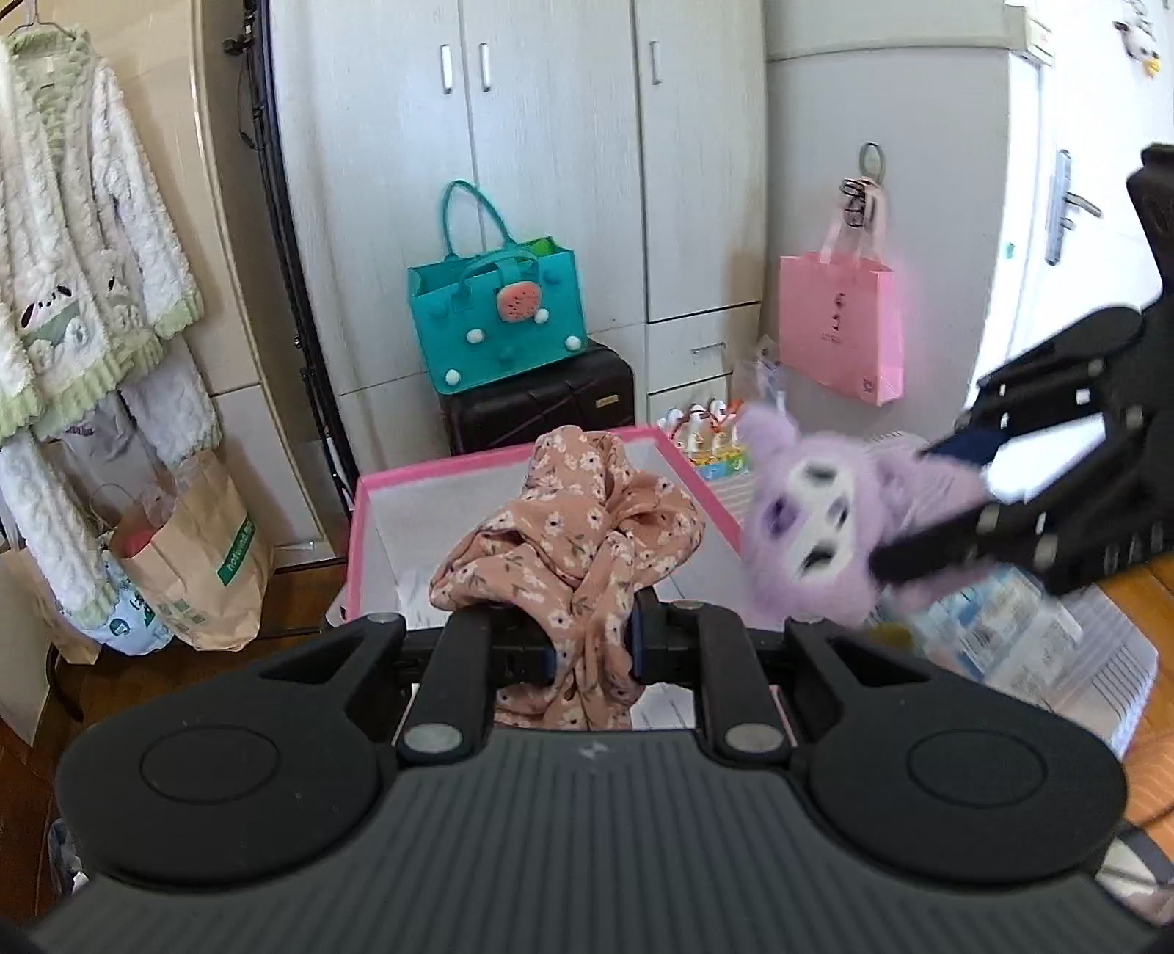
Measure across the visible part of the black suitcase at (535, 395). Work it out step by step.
Actual span ~ 36.2 cm
Edges: (442, 411), (633, 379)
Span in the image = sqrt((633 - 442)**2 + (411 - 379)**2) = 194 px
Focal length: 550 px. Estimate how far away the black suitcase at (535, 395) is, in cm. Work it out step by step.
Depth = focal length * actual span / span in the image = 550 * 36.2 / 194 = 102.6 cm
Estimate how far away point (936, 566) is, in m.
0.152
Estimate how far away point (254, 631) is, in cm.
92.7
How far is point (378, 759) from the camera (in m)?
0.054
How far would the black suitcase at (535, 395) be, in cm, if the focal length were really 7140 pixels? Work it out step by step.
Depth = focal length * actual span / span in the image = 7140 * 36.2 / 194 = 1332.3 cm
